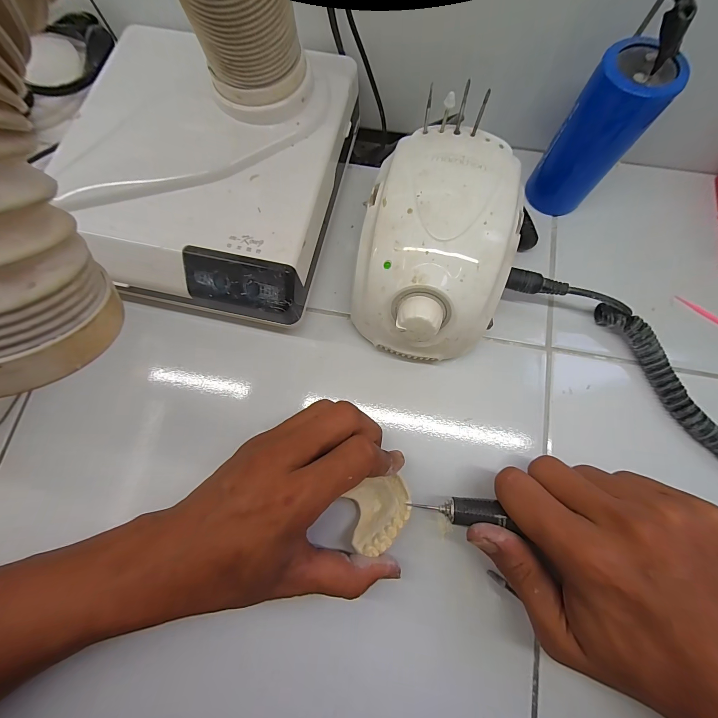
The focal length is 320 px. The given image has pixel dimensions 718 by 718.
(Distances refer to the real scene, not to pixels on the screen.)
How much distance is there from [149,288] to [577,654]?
336mm

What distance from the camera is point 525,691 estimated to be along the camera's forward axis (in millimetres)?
196

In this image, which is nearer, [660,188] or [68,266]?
[68,266]

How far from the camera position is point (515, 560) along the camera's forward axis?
0.177m

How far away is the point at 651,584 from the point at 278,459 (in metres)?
0.187

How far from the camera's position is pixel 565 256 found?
340 millimetres

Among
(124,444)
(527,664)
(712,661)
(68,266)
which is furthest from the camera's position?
(124,444)

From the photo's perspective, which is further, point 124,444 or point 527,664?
point 124,444

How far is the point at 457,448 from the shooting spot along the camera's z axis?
0.235 meters

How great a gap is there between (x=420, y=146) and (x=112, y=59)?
0.257m

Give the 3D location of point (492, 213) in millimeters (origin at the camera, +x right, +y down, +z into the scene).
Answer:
(81, -88, 191)

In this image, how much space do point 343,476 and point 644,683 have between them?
165 millimetres

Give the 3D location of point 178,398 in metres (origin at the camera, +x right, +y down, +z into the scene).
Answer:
(-0.227, 0.049, 0.395)

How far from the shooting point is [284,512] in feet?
0.518

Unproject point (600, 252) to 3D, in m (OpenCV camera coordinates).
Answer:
(0.246, -0.108, 0.321)

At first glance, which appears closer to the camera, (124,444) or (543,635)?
(543,635)

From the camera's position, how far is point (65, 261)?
98 millimetres

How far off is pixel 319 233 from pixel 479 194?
113mm

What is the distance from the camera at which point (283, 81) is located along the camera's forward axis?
20.3 cm

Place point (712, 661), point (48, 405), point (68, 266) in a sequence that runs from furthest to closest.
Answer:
point (48, 405) > point (712, 661) > point (68, 266)

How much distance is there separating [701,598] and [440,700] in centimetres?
15.8

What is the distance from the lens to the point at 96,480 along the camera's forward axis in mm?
315

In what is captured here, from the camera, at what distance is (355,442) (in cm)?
17.7
